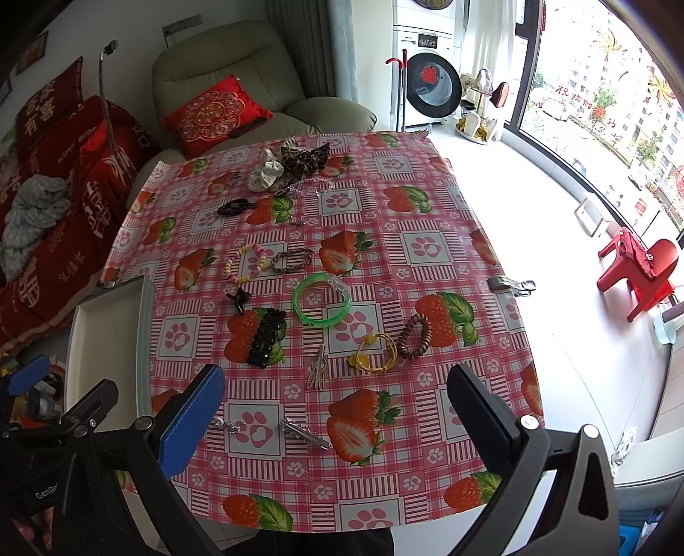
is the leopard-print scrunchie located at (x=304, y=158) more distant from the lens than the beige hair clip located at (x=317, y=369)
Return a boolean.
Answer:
true
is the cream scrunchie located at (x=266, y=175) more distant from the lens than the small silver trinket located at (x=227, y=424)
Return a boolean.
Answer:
true
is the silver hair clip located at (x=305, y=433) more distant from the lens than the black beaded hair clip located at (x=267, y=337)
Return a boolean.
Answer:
false
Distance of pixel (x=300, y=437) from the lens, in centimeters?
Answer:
26.3cm
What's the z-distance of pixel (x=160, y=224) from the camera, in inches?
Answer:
18.8in
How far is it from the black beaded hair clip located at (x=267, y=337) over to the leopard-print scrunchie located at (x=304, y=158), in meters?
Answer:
0.372m
